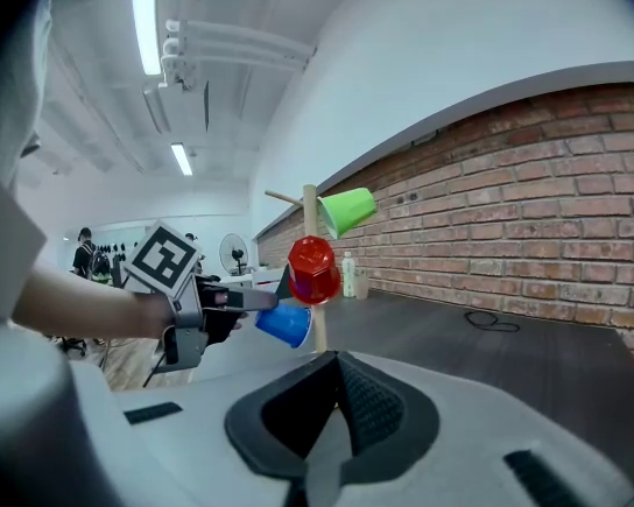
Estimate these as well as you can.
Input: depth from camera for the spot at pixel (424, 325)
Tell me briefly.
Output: Roughly 16.7 inches from the viewpoint.
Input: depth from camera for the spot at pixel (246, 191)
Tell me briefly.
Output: Roughly 188.3 inches from the viewpoint.
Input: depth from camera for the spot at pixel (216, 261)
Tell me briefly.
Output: Roughly 175.0 inches from the viewpoint.
